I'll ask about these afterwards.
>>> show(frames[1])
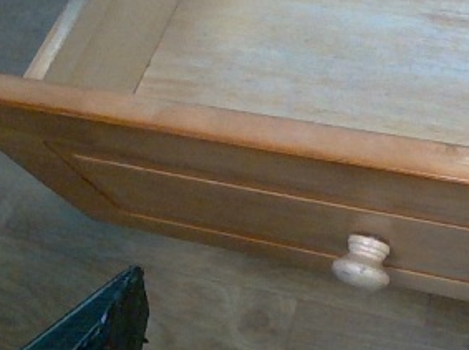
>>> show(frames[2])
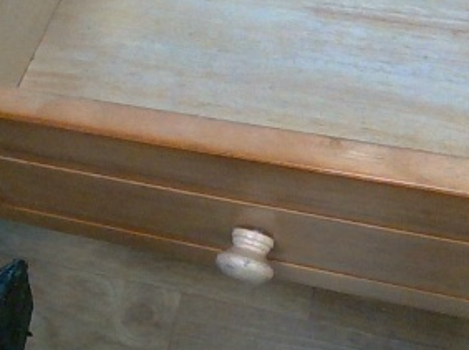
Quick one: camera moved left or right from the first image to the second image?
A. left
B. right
B
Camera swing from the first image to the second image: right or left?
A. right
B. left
A
